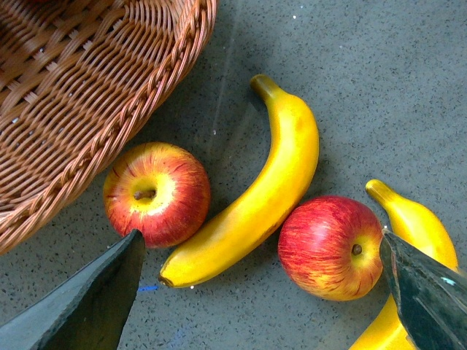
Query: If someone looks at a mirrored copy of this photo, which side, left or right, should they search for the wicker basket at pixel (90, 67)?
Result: right
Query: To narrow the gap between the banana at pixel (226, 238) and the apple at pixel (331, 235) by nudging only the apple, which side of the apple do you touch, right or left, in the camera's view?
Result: right
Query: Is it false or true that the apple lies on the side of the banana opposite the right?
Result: false
